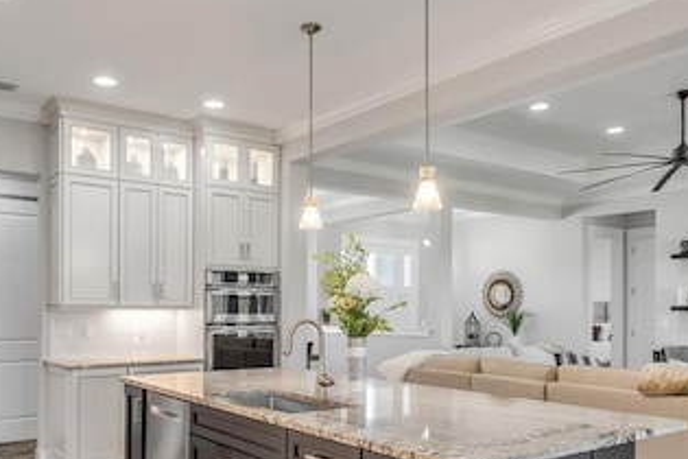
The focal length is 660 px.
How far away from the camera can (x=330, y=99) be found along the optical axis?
17.1 ft

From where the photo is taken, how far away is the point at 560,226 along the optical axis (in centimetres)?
1005

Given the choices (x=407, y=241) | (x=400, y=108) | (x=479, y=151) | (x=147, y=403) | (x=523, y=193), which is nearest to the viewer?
(x=147, y=403)

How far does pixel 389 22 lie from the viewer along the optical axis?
3.89 meters

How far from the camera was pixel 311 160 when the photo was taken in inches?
224

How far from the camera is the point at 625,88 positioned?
17.8 feet

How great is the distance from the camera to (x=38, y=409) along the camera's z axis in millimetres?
5403

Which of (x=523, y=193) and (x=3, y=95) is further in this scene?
(x=523, y=193)

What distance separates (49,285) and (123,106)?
155 cm

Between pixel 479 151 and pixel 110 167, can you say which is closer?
pixel 110 167

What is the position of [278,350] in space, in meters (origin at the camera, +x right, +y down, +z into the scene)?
(-0.60, 1.11, 5.84)

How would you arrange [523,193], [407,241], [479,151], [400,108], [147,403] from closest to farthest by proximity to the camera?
[147,403] → [400,108] → [479,151] → [523,193] → [407,241]

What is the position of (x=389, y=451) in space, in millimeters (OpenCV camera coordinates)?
(138, 679, 1957)

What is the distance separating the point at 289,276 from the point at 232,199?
842mm

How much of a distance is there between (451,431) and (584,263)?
26.7 feet

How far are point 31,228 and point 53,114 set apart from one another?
151 centimetres

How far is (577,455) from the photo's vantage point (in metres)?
2.10

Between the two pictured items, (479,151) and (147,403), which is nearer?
(147,403)

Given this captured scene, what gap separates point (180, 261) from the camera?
5.53 m

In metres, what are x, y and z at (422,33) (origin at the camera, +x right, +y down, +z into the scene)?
(0.44, -1.11, 4.03)

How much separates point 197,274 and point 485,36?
2960 millimetres

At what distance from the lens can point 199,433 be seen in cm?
306

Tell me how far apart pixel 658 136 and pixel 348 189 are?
311 cm
